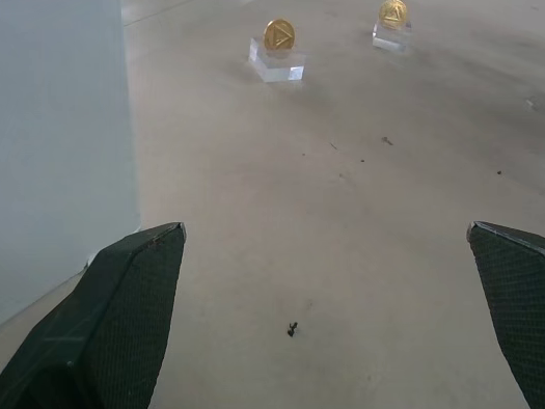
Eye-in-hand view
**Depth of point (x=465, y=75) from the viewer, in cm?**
32 cm

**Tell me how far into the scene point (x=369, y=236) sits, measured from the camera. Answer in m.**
0.18 m

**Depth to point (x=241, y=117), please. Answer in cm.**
24 cm

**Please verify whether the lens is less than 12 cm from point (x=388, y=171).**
No

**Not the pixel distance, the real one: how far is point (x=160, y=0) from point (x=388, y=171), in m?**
0.24 m

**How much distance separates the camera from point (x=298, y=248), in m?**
0.17 m

